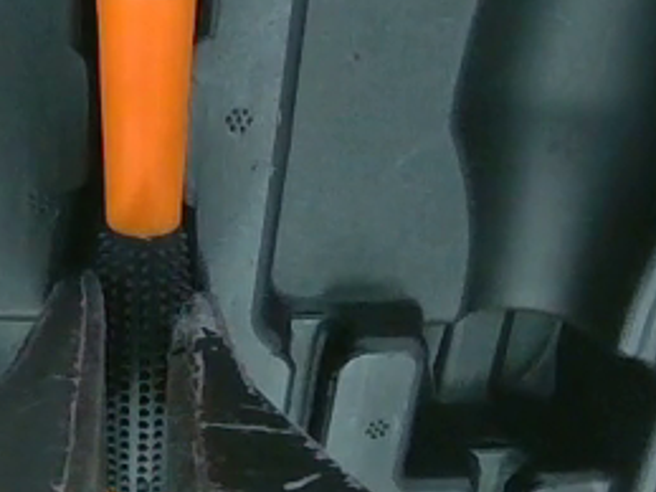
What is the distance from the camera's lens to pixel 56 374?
4.19 inches

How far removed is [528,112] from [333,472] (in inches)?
3.59

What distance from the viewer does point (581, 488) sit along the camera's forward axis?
0.612 ft

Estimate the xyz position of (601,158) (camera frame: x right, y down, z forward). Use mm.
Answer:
(39, -13, 170)

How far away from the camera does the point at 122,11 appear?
0.125 metres

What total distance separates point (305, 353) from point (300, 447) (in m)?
0.073

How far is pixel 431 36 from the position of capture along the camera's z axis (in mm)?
152

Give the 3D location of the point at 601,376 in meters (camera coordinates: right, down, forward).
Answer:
(0.042, 0.020, 0.186)

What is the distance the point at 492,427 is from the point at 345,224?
5.0 cm

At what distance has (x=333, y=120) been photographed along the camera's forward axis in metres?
0.151

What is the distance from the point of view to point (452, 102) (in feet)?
0.520

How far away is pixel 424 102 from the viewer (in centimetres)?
15.6

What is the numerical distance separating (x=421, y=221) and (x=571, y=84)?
1.15 inches

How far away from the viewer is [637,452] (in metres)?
0.183

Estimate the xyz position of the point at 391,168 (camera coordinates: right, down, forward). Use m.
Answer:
(0.008, -0.011, 0.159)

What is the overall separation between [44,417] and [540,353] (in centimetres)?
11.2

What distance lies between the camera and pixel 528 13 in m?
0.159

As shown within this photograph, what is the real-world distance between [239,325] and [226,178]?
23mm
